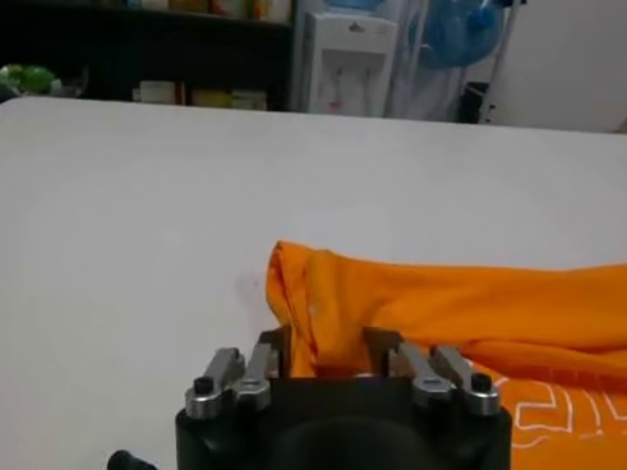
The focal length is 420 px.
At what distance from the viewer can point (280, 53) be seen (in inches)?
70.00

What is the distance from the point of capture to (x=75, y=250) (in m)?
0.280

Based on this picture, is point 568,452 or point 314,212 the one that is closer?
point 568,452

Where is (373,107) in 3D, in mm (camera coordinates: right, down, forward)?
(226, -479, 1605)

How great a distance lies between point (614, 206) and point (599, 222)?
2.38 inches

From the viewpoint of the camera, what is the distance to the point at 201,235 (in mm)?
313

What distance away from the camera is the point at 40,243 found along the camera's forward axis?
28.4cm

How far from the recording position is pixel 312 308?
0.827ft

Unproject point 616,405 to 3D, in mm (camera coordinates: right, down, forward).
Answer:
(171, 96, 237)

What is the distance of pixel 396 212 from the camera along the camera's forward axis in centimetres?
37.7

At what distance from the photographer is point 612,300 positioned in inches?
10.92

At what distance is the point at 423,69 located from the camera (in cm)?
188.8

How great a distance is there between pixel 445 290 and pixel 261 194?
0.613 ft

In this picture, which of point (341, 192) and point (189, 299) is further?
point (341, 192)

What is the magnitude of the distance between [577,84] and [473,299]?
2213mm

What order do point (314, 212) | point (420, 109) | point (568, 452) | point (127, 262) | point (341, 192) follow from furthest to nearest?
point (420, 109), point (341, 192), point (314, 212), point (127, 262), point (568, 452)

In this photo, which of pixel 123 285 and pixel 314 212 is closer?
pixel 123 285

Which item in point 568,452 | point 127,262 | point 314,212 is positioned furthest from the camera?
point 314,212

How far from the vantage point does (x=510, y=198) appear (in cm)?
43.2

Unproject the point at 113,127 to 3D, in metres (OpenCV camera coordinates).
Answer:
(-0.242, -0.130, 0.503)

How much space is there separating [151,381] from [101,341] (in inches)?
1.57

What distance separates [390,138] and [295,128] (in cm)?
12.7

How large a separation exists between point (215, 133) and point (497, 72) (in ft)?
4.688
